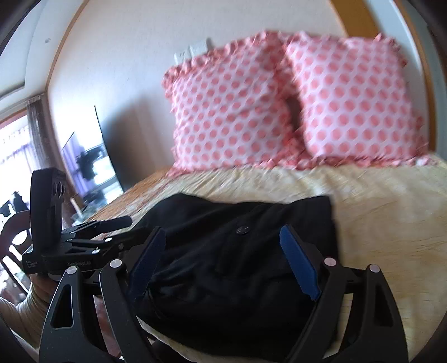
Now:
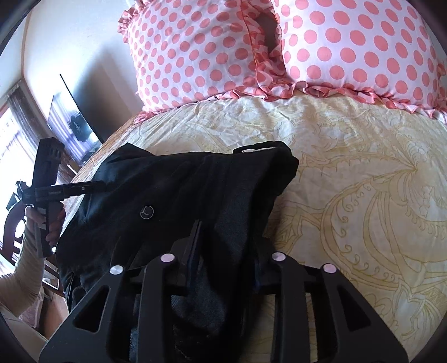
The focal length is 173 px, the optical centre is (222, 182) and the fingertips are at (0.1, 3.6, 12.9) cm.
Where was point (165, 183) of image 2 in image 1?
[249, 215]
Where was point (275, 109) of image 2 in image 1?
[305, 176]
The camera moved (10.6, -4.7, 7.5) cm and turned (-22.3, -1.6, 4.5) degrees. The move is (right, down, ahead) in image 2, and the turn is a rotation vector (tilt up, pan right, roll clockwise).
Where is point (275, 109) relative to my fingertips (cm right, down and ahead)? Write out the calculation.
In image 1: (305, 176)
Lens distortion: too large to triangulate
Depth by eye ≈ 24.9 cm
Right of the camera ≈ 8.4 cm
Down from the camera ≈ -11.6 cm
Offset = (right, down, depth) − fingertips = (8.4, -11.6, 24.9) − (0.1, 3.6, 12.9) = (8.3, -15.2, 12.0) cm
Is that point where the fingertips would close? no
